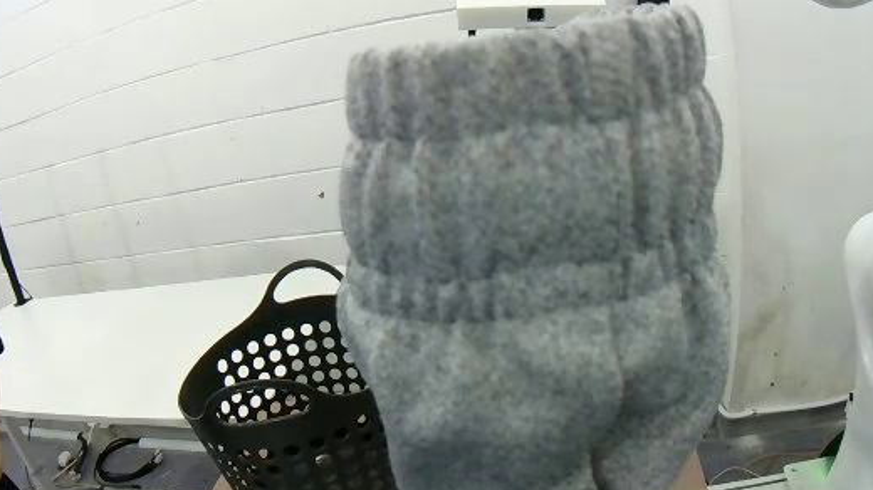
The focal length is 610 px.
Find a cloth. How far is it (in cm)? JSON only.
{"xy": [534, 299], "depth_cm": 7.6}
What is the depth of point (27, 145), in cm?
181.6
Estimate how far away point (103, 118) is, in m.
1.743
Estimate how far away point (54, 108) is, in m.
1.751
